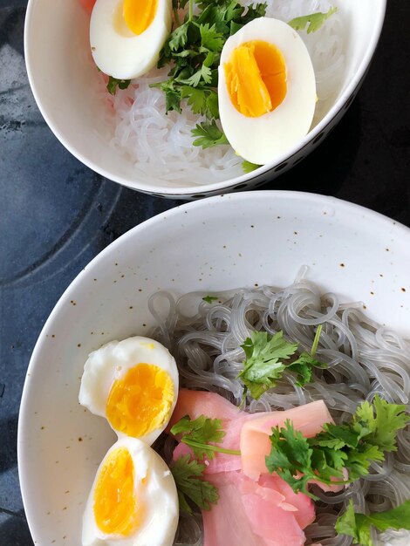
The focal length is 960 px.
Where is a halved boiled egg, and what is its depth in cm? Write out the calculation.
Location: (265, 89)
Opposite edges: (262, 164), (267, 17)
Span in the image = √((267 − 262)² + (164 − 17)²) = 147 px
Real span ≈ 6.1 cm
Depth = focal length × real span / span in the image = 960 × 6.1 / 147 = 39.8 cm
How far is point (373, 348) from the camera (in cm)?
39.3
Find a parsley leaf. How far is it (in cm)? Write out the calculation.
Location: (193, 485)
Opposite edges: (179, 457), (206, 509)
Span in the image = √((206 − 179)² + (509 − 457)²) = 59 px
Real span ≈ 2.4 cm
Depth = focal length × real span / span in the image = 960 × 2.4 / 59 = 39.1 cm
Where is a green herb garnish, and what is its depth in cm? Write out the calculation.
Location: (336, 447)
Opposite edges: (269, 471), (407, 420)
Span in the image = √((407 − 269)² + (471 − 420)²) = 147 px
Real span ≈ 5.5 cm
Depth = focal length × real span / span in the image = 960 × 5.5 / 147 = 35.9 cm
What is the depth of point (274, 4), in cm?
43.2
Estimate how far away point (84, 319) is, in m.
0.390
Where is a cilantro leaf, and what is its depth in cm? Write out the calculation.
Location: (273, 362)
Opposite edges: (239, 373), (324, 364)
Span in the image = √((324 − 239)² + (373 − 364)²) = 85 px
Real span ≈ 3.4 cm
Depth = focal length × real span / span in the image = 960 × 3.4 / 85 = 38.4 cm
